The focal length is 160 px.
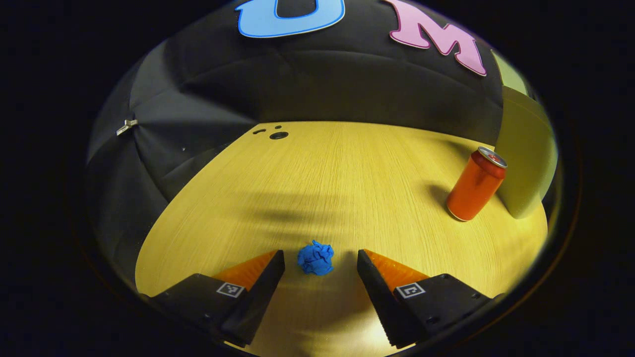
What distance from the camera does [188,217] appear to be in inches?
7.37

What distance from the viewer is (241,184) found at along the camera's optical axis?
0.25m

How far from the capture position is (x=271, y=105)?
0.43m

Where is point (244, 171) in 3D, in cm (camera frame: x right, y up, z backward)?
(-14.1, 2.7, -28.1)

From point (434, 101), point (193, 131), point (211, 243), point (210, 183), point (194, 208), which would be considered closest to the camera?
point (211, 243)

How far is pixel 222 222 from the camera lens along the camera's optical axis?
185 mm

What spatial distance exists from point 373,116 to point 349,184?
0.32 metres

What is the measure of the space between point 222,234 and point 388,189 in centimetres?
25.0

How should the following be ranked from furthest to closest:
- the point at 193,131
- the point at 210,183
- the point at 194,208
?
the point at 193,131 → the point at 210,183 → the point at 194,208

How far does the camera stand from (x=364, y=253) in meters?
0.13

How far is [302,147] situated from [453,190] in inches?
12.43

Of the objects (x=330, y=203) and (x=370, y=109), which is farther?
(x=370, y=109)

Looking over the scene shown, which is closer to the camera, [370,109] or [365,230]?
[365,230]

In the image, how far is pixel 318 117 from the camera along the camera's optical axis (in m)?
0.46

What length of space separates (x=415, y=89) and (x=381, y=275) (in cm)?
49.4

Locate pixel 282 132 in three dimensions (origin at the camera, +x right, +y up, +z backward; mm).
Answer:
(-102, 166, -421)

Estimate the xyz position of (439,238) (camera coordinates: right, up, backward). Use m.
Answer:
(0.158, -0.081, -0.151)

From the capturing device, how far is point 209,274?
124mm

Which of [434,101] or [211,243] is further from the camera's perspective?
[434,101]

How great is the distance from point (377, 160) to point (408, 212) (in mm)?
142

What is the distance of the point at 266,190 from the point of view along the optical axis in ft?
0.77

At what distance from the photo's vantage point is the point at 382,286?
0.08 meters

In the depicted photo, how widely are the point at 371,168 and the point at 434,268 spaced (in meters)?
0.21
